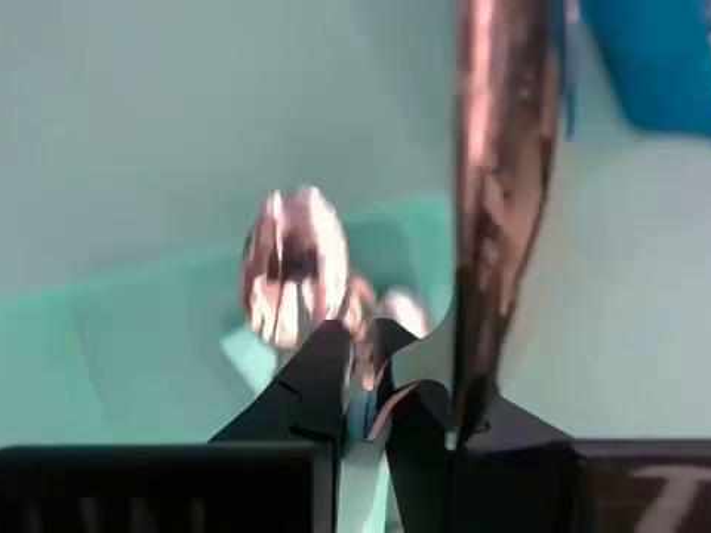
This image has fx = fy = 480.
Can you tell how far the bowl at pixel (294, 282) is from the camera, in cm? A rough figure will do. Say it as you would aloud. sixteen centimetres
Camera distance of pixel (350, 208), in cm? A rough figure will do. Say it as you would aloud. twenty-four centimetres
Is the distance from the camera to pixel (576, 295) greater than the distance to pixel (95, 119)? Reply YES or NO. YES
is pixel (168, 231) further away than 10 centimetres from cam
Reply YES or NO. YES
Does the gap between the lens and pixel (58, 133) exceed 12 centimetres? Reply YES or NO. YES
